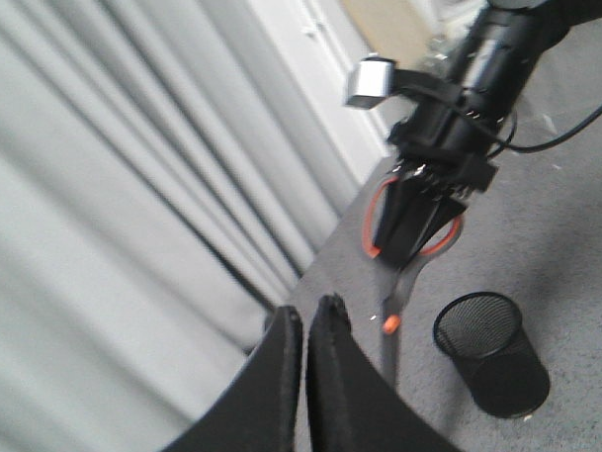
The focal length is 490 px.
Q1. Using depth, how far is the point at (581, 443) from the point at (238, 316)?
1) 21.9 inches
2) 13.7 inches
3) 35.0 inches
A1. 1) 21.9 inches

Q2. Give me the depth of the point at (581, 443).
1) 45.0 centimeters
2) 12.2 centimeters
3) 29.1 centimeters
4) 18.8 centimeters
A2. 1) 45.0 centimeters

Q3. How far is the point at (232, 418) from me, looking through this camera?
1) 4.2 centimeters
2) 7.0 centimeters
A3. 2) 7.0 centimeters

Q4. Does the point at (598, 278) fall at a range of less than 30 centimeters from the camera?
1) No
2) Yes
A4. 1) No

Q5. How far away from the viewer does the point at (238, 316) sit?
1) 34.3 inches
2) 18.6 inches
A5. 1) 34.3 inches

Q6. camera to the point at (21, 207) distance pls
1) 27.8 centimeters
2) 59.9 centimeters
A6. 2) 59.9 centimeters

